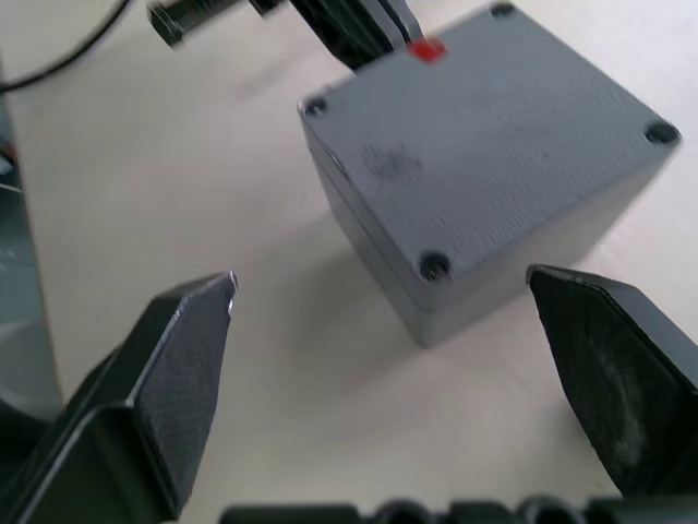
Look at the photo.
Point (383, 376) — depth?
15.0 cm.
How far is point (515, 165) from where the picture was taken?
10.9 cm.
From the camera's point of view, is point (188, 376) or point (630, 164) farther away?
Point (630, 164).
